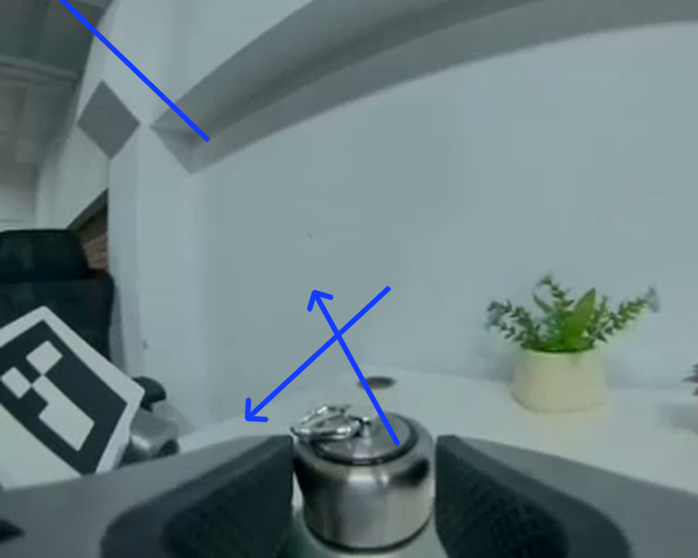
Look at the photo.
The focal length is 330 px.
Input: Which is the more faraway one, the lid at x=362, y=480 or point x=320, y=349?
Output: point x=320, y=349
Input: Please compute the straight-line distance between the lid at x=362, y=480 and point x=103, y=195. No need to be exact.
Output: 2009 millimeters
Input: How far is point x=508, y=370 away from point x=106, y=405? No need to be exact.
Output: 560 millimeters
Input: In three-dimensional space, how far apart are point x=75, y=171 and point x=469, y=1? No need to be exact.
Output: 2671 millimeters
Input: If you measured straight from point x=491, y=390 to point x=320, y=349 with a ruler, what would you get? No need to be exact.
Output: 413 millimeters
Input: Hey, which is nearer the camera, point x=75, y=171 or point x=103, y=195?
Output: point x=103, y=195
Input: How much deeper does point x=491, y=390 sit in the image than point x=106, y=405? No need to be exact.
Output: 363 millimeters
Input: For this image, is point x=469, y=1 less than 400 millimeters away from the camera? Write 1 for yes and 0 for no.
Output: 0
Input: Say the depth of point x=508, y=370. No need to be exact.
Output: 520 millimeters
